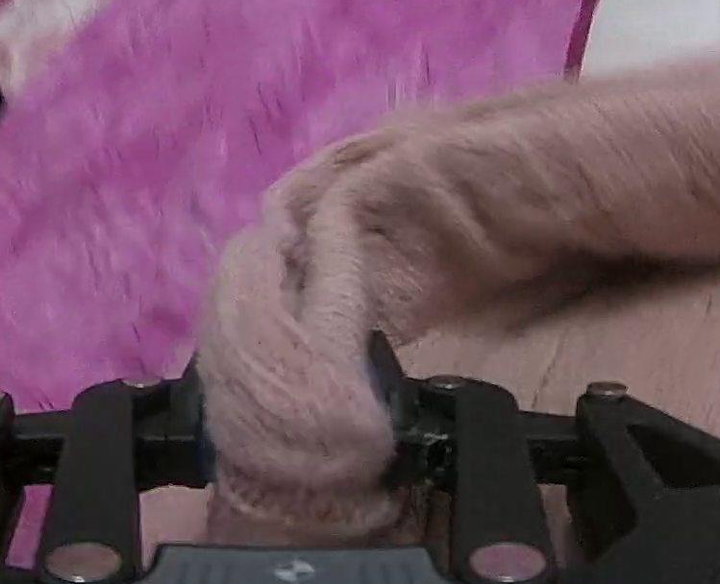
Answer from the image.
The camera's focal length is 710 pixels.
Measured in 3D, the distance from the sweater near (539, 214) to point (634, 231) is 2.4 centimeters.
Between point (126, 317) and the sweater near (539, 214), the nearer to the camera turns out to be the sweater near (539, 214).
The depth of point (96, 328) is 30.5 centimeters.
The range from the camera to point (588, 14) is 30.5 centimeters.
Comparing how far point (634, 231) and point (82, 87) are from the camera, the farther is point (82, 87).
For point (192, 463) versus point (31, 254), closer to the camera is point (192, 463).
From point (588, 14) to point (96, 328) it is 26.6 centimeters.
